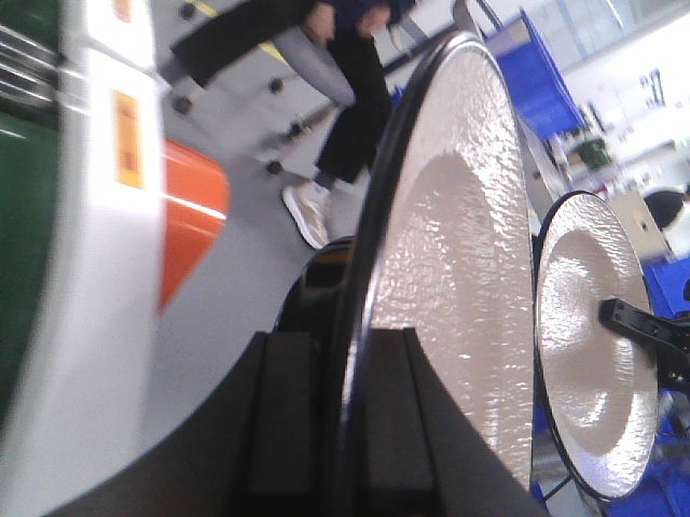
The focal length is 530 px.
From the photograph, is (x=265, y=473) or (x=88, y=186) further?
(x=88, y=186)

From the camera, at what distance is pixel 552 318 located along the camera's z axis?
0.408 meters

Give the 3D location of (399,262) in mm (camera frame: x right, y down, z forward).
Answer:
(21, 9, 168)

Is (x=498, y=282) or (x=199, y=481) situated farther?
(x=498, y=282)

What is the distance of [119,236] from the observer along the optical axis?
0.400 metres

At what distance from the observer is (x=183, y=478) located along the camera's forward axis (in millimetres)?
68

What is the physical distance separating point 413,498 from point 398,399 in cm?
1.9

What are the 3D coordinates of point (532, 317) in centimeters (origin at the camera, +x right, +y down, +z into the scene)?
(9.3, 3.9, 25.3)

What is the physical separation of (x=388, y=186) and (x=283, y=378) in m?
0.044

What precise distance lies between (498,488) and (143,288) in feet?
1.221

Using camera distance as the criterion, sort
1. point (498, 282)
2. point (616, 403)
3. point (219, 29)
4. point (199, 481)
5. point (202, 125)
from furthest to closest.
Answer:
1. point (202, 125)
2. point (219, 29)
3. point (616, 403)
4. point (498, 282)
5. point (199, 481)

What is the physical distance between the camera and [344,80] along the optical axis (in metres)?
1.797

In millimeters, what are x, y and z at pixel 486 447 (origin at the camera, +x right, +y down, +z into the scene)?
(22, 31, 78)

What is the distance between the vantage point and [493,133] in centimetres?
20.1

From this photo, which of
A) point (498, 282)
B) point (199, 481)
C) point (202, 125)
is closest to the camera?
point (199, 481)

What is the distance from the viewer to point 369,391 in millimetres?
87

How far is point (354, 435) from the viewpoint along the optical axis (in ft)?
0.267

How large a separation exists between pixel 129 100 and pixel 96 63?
0.040 m

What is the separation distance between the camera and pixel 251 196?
1780 millimetres

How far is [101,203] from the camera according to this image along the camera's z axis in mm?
398

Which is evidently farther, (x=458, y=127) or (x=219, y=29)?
(x=219, y=29)

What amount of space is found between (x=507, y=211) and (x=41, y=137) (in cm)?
36.4

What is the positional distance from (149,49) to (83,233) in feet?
0.797
